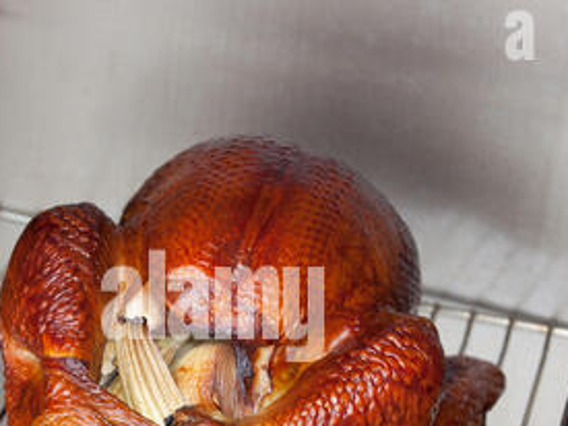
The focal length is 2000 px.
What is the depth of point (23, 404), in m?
1.182
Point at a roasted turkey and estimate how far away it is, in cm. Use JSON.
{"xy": [228, 385], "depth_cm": 121.8}
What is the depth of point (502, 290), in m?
1.452
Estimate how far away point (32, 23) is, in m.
1.464
